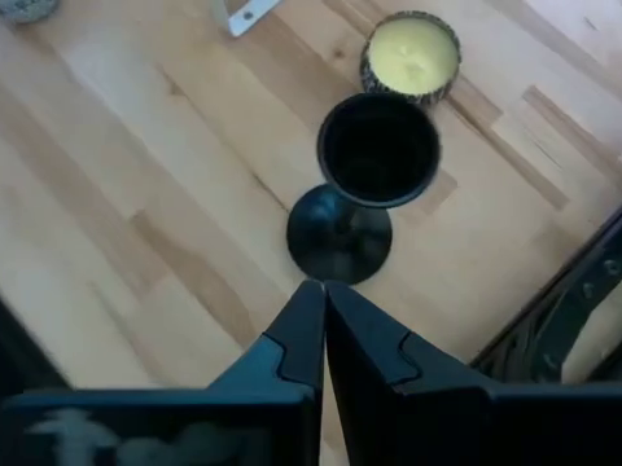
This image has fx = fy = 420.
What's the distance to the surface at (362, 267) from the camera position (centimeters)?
26.6 centimeters

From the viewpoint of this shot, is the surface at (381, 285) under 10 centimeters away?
no

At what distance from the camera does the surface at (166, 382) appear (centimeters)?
26.3 centimeters

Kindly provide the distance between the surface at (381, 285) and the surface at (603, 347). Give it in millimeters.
139 millimeters

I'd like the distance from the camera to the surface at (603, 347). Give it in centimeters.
26.5 centimeters

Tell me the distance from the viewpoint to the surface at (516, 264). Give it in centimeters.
27.6 centimeters

